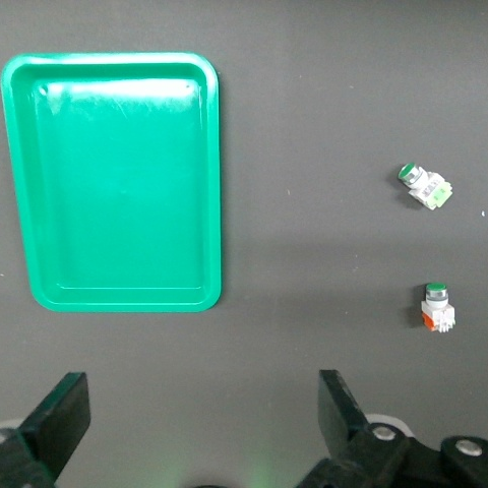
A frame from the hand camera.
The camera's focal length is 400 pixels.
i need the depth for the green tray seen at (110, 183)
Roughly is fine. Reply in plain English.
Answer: 530 millimetres, roughly.
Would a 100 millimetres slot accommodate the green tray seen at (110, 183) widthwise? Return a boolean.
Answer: false
